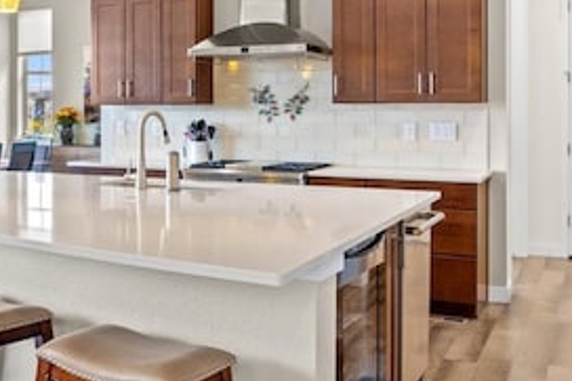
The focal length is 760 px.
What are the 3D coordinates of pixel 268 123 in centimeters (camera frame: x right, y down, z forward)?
(-14, -51, 582)

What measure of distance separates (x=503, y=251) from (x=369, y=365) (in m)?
2.74

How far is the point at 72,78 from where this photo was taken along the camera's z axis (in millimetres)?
9066

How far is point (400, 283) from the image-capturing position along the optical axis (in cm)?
312

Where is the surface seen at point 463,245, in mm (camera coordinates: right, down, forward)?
(1021, 302, 4899)

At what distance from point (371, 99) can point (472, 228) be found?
1.04 m

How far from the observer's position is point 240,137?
5.90 meters

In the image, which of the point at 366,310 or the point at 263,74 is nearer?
the point at 366,310

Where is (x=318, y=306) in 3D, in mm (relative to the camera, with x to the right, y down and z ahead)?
(76, 299, 2133)

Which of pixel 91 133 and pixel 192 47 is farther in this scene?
pixel 91 133

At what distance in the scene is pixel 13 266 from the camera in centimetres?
270

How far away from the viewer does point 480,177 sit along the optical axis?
496 centimetres

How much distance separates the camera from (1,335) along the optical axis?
228 cm

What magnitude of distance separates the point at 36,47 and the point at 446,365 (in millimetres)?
7114

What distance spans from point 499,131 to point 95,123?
497 centimetres

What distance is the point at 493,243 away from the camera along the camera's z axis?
210 inches

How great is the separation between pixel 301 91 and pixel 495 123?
1316 millimetres

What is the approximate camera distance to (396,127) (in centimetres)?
549

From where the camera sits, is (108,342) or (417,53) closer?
(108,342)

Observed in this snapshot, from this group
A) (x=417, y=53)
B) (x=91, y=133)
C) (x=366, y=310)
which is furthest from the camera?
(x=91, y=133)

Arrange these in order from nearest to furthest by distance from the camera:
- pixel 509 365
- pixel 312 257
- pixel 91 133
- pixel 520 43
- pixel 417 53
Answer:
pixel 312 257
pixel 509 365
pixel 417 53
pixel 520 43
pixel 91 133

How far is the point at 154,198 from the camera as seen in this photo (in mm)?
3008

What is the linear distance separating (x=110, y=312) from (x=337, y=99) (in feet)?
10.6
